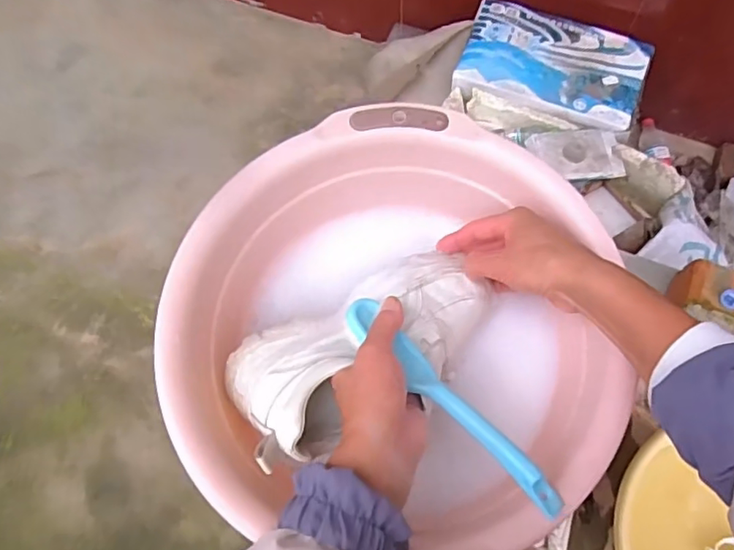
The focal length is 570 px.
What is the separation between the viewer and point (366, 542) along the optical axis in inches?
13.27

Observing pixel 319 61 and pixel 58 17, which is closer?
pixel 319 61

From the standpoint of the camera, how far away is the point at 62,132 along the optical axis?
71.17 inches

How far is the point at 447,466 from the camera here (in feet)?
1.555

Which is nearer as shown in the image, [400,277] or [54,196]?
[400,277]

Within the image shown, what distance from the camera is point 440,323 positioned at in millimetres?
492

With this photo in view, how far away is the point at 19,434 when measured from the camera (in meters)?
1.316

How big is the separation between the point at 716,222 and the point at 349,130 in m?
1.266

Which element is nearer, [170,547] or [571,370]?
[571,370]

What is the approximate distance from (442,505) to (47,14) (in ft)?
7.039

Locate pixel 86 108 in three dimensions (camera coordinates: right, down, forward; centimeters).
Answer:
(-83.9, -49.6, 182.0)

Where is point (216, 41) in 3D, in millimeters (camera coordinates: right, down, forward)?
(-468, -729, 1879)

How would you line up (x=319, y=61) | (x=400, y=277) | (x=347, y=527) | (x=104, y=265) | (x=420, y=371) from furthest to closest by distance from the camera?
1. (x=319, y=61)
2. (x=104, y=265)
3. (x=400, y=277)
4. (x=420, y=371)
5. (x=347, y=527)

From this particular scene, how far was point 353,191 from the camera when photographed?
59.2 cm

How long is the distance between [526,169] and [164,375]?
1.100ft

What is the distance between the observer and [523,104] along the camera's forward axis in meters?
1.318

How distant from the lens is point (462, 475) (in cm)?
47.0

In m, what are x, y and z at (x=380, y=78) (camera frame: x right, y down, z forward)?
(0.044, -0.559, 1.673)

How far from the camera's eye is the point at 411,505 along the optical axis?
46.8 centimetres

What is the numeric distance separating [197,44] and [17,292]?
0.934m

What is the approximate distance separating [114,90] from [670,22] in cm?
160.2

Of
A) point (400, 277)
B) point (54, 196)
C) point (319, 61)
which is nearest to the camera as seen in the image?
point (400, 277)

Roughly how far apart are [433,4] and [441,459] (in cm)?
140.9
